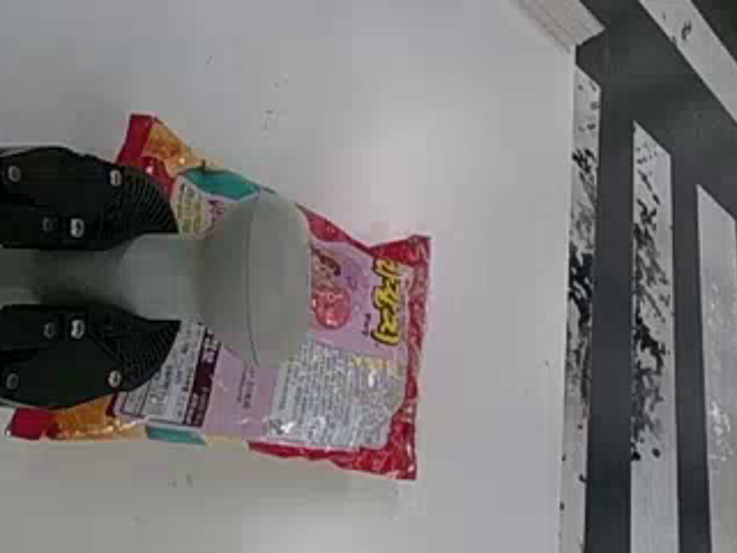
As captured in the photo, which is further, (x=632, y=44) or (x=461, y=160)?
(x=632, y=44)

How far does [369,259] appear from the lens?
340 millimetres

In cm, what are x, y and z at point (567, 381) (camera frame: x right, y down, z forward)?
(72.4, 38.5, 188.6)

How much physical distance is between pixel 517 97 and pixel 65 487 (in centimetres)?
55.1

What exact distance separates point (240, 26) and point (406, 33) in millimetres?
178

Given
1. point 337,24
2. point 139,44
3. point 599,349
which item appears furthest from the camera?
point 599,349

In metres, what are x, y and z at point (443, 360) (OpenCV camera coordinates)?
(0.063, 0.072, 0.433)

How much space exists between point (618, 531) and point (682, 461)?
0.638 metres

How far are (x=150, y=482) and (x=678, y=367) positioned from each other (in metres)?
2.735

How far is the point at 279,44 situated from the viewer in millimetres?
373

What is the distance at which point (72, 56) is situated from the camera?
10.86 inches

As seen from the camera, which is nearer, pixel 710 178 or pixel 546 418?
pixel 546 418

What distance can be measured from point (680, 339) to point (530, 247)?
2.438 m

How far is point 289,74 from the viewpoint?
1.227ft

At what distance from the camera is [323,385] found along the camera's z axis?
0.955ft

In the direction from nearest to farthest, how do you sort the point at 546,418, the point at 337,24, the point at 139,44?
the point at 139,44
the point at 337,24
the point at 546,418

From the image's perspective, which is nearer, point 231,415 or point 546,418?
point 231,415

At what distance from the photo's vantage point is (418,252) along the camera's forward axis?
0.387m

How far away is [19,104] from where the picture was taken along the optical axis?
25.5 cm

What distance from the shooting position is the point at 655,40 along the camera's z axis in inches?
116.40

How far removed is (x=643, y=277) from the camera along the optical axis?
240.3cm

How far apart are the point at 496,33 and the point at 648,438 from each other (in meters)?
2.164

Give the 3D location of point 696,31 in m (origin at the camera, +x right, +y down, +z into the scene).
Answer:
(2.152, -1.618, 3.429)
